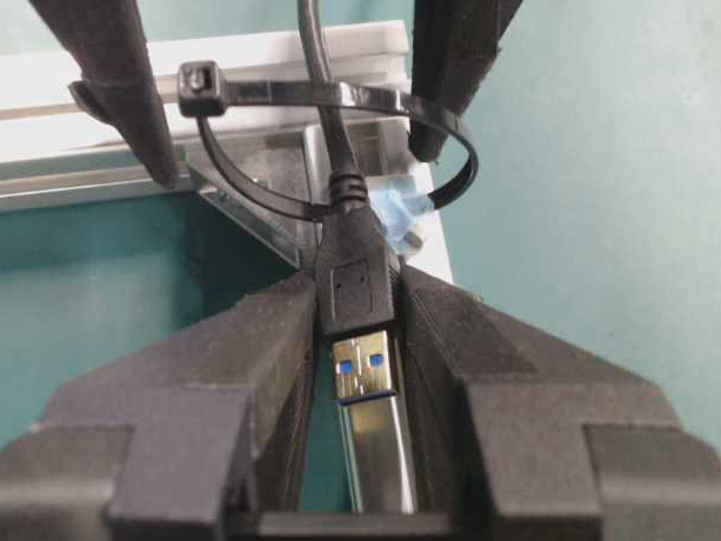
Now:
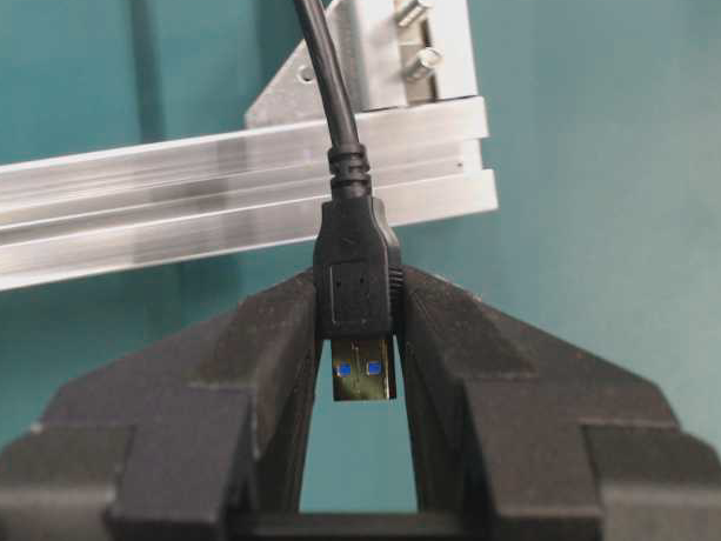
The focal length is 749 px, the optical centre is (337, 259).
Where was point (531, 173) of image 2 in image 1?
out of view
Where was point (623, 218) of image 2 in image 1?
out of view
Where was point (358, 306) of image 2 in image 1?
moved
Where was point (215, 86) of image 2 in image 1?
out of view
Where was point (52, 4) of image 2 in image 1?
out of view
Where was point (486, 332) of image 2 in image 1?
on the gripper
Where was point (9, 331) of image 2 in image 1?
out of view
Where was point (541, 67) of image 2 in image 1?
out of view
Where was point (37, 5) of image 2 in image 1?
out of view
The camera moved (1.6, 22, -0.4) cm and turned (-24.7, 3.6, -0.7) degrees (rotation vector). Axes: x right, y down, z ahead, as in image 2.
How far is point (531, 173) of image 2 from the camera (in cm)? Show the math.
Same point in image 1: out of view, so can't triangulate
Depth ≈ 21.3 cm
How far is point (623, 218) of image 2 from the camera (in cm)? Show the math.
Same point in image 1: out of view, so can't triangulate
Depth ≈ 21.7 cm
